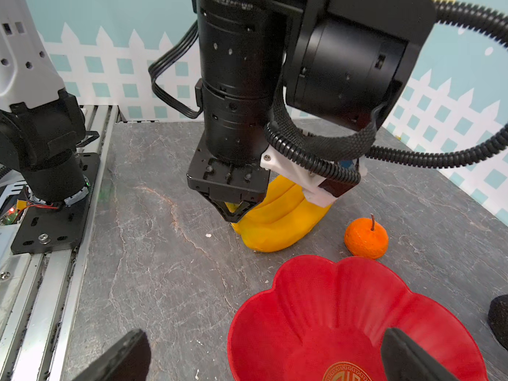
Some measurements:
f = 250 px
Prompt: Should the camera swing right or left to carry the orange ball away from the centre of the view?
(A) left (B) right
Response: (A)

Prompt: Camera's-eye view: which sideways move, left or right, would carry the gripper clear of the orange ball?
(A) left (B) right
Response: (A)

